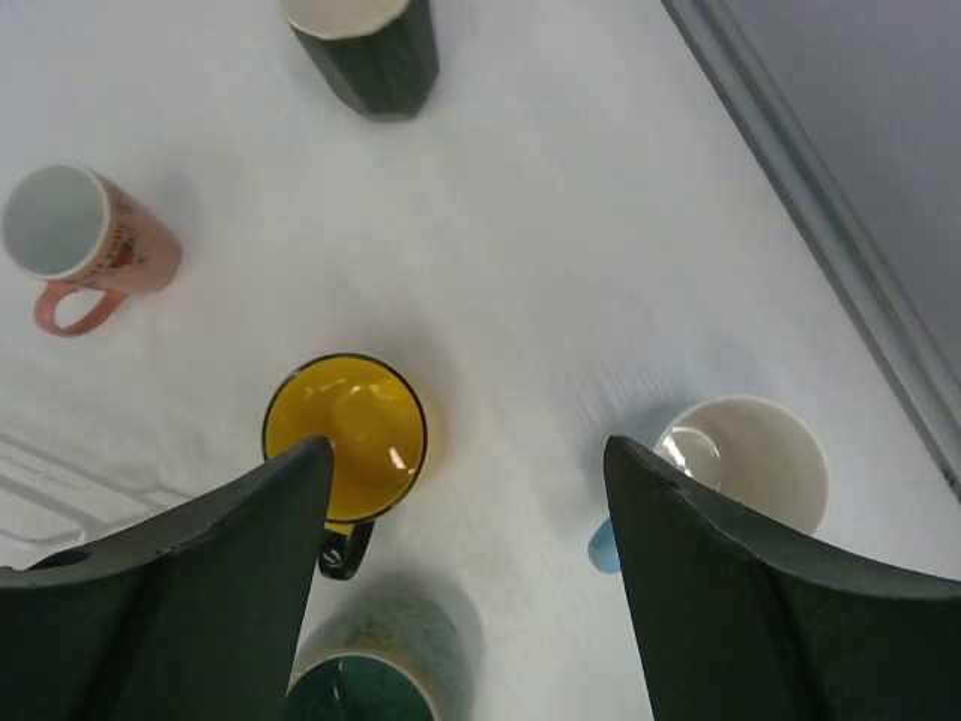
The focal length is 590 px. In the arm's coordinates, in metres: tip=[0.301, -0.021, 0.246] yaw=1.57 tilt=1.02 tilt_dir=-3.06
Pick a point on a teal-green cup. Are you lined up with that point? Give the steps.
Teal-green cup: at (388, 660)
Where the gripper would land, going straight down: (513, 448)
Offset right in the picture ≈ -0.058 m
Offset up in the picture ≈ -0.105 m
Picture right, in the arm's axes = (cos(yaw), sin(yaw)) = (cos(1.57), sin(1.57)) = (0.001, 1.000)
Picture up, in the arm's axes = (-sin(yaw), cos(yaw)) = (-1.000, 0.001)
Move = offset right × picture right + offset up × picture up = -0.058 × (0.001, 1.000) + (-0.105) × (-1.000, 0.001) = (0.105, -0.058) m
Goal = tip + move = (0.301, -0.021) + (0.105, -0.058) = (0.406, -0.079) m
Distance to move = √(0.105² + (-0.058)²) = 0.120 m
Lined up (within 0.02 m)? 0.120 ≥ 0.02, so no
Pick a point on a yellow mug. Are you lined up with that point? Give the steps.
Yellow mug: at (349, 398)
Where the gripper would land, going straight down: (513, 448)
Offset right in the picture ≈ -0.106 m
Offset up in the picture ≈ 0.031 m
Picture right, in the arm's axes = (cos(yaw), sin(yaw)) = (cos(1.57), sin(1.57)) = (0.001, 1.000)
Picture up, in the arm's axes = (-sin(yaw), cos(yaw)) = (-1.000, 0.001)
Move = offset right × picture right + offset up × picture up = -0.106 × (0.001, 1.000) + 0.031 × (-1.000, 0.001) = (-0.031, -0.106) m
Goal = tip + move = (0.301, -0.021) + (-0.031, -0.106) = (0.270, -0.127) m
Distance to move = √((-0.031)² + (-0.106)²) = 0.110 m
Lined up (within 0.02 m)? 0.110 ≥ 0.02, so no
